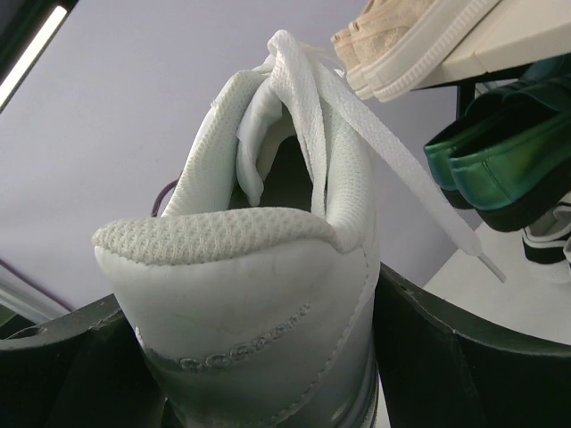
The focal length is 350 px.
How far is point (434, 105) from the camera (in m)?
0.757
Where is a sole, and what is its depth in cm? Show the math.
Position in the image: (395, 73)
Edges: (415, 24), (445, 57)
Apparent size = √((445 − 415)² + (57 − 24)²) = 45 px
True size ≈ 4.2 cm
Depth = focal length × true size ÷ apparent size = 350 × 4.2 ÷ 45 = 32.7 cm
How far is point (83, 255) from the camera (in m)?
0.751
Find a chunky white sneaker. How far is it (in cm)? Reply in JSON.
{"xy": [403, 37], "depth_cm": 32.6}
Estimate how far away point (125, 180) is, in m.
0.725
